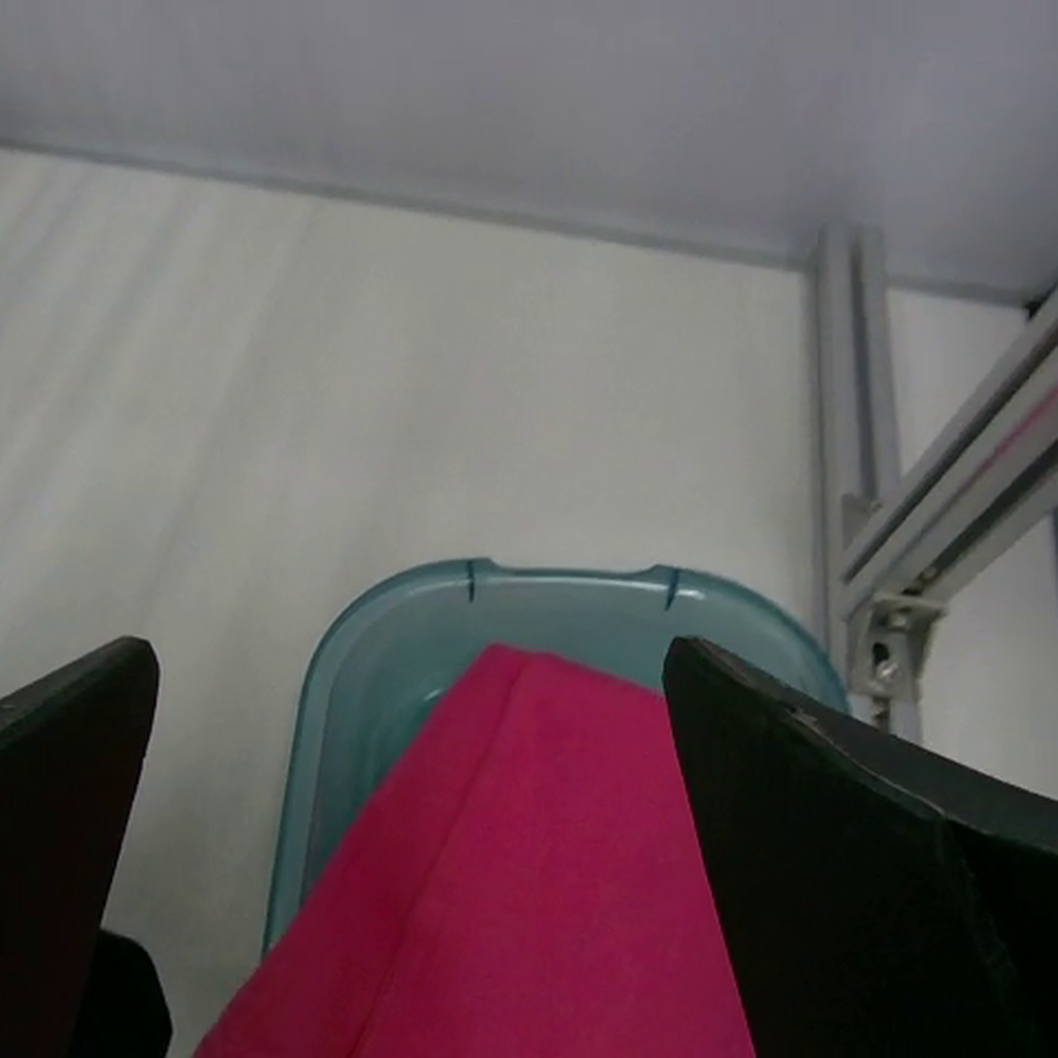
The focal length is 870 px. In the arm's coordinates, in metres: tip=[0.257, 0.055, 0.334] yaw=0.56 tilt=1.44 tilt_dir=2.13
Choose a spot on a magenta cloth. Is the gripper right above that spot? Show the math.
Magenta cloth: at (510, 902)
Spot straight below the gripper: (427, 911)
Gap right in the image ≈ 0.036 m
Gap up in the image ≈ 0.003 m
Image right, in the arm's axes = (cos(yaw), sin(yaw)) = (cos(0.56), sin(0.56)) = (0.847, 0.531)
Image up, in the arm's axes = (-sin(yaw), cos(yaw)) = (-0.531, 0.847)
Move = gap right · image right + gap up · image up = 0.036 · (0.847, 0.531) + 0.003 · (-0.531, 0.847) = (0.029, 0.022) m
Target = tip + move = (0.257, 0.055) + (0.029, 0.022) = (0.286, 0.077) m
Length of the move = √(0.029² + 0.022²) = 0.036 m
Lined up (within 0.02 m)? 0.036 ≥ 0.02, so no
